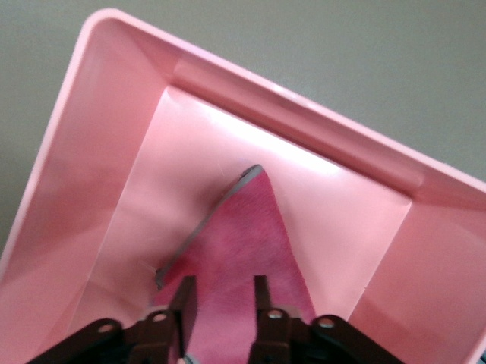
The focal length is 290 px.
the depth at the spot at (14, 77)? 231 mm
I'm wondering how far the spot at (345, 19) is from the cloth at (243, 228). 179 mm
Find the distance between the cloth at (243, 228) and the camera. 227 mm
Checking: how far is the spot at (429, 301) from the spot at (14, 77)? 346 mm
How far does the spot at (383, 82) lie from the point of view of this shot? 229 mm
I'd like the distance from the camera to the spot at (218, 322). 231 mm
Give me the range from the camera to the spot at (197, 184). 237 mm
